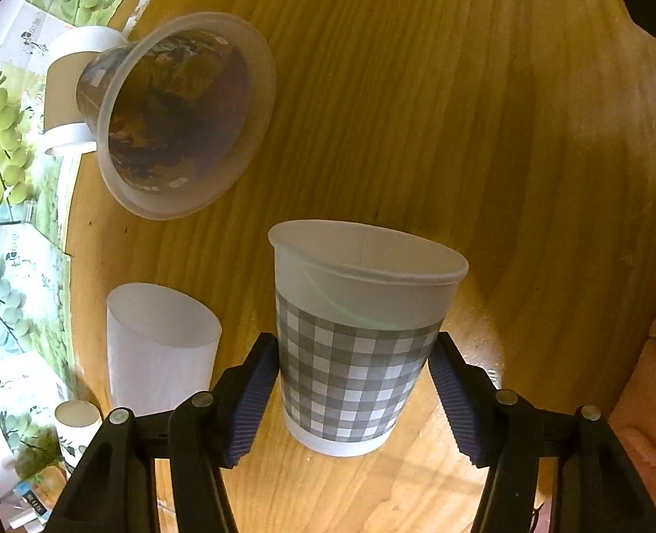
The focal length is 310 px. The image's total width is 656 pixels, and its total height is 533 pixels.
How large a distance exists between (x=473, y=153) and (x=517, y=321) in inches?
3.52

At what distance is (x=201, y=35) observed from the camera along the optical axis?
0.097 metres

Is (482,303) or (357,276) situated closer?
(357,276)

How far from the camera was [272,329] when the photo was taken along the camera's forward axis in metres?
0.158

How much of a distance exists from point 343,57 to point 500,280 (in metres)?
0.142

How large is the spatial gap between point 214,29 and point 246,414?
13.8cm

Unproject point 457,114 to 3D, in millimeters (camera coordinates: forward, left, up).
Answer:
(127, -63, 76)

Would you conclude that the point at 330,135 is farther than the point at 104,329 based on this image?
No

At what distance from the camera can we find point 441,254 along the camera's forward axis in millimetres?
103

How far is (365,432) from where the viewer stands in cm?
10.0

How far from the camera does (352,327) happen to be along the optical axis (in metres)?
0.083

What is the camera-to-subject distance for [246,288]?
0.519 feet

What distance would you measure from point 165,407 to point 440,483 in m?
0.174

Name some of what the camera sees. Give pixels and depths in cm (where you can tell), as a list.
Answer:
- grey-and-white checked paper cup (356,356): 8.6 cm
- white cup (158,351): 11.4 cm
- clear lid (178,113)
- wooden table (450,103): 12.7 cm
- brown paper cup (67,88)

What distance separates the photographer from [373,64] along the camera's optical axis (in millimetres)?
131

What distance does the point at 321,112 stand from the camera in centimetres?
14.0

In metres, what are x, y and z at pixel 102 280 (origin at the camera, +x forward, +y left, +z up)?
(0.182, 0.170, -0.011)

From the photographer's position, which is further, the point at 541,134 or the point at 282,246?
the point at 541,134
